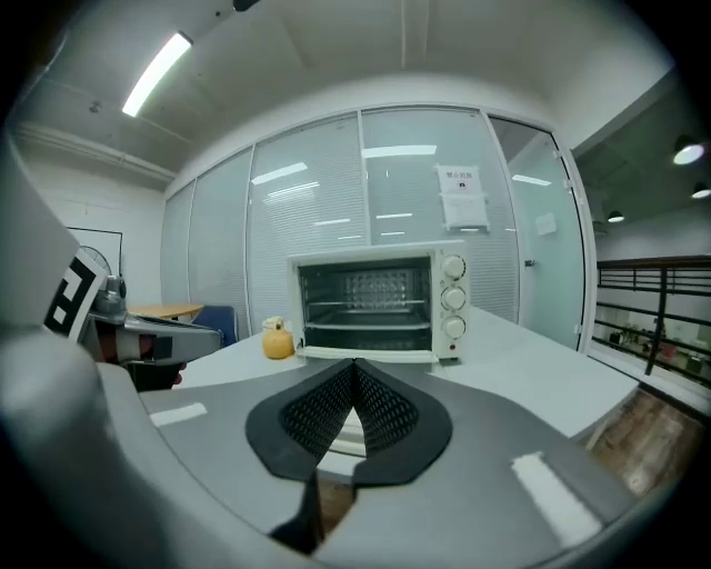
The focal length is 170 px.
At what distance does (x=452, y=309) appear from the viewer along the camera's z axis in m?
0.31

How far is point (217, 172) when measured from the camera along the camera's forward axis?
4.632ft

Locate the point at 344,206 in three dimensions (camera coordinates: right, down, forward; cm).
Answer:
(-7.3, -51.9, 112.8)

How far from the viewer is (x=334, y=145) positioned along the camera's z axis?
3.698ft

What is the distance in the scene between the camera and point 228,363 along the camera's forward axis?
35.8cm

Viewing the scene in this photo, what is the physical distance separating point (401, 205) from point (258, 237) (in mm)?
1166

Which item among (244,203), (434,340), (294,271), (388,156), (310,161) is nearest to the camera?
(434,340)

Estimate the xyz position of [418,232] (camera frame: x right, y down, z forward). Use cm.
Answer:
(41.5, -30.6, 103.9)

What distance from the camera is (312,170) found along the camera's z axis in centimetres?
116.8

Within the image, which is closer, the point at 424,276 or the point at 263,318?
the point at 424,276

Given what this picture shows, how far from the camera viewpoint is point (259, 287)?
50.83 inches

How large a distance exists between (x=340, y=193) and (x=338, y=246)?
388mm

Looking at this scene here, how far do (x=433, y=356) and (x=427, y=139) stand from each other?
56.46 inches

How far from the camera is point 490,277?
947mm

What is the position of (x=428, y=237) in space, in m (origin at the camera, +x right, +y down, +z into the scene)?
(0.479, -0.275, 1.027)

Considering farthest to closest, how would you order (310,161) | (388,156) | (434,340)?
(310,161) → (388,156) → (434,340)

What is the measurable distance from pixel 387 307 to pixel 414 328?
0.750 feet

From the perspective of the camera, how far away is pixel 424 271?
1.334 feet

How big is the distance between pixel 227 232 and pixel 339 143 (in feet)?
4.28

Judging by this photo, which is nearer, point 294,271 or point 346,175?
point 294,271

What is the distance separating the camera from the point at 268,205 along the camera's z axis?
125.5 cm

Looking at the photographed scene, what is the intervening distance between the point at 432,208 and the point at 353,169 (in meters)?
0.63

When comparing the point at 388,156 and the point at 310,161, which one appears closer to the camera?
the point at 388,156
